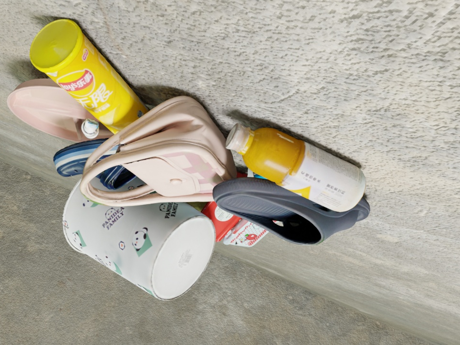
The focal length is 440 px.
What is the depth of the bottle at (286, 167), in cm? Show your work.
Edges: (228, 133), (362, 198)
Physical size parallel to the image plane ≈ 19.8 cm
Size in the image = √((362 − 228)² + (198 − 133)²) = 149 px
Depth = focal length × physical size / size in the image = 440 × 19.8 / 149 = 58.5 cm
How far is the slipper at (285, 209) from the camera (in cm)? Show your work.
Edges: (213, 189), (365, 218)
Physical size parallel to the image plane ≈ 23.5 cm
Size in the image = √((365 − 213)² + (218 − 189)²) = 155 px
Depth = focal length × physical size / size in the image = 440 × 23.5 / 155 = 66.7 cm
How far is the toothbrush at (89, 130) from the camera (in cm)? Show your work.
Edges: (89, 118), (89, 139)
Physical size parallel to the image plane ≈ 3.2 cm
Size in the image = 139 − 118 = 21 px
Depth = focal length × physical size / size in the image = 440 × 3.2 / 21 = 67.0 cm
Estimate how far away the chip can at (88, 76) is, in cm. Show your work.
Edges: (42, 28), (125, 127)
Physical size parallel to the image plane ≈ 17.9 cm
Size in the image = √((125 − 42)² + (127 − 28)²) = 129 px
Depth = focal length × physical size / size in the image = 440 × 17.9 / 129 = 61.1 cm
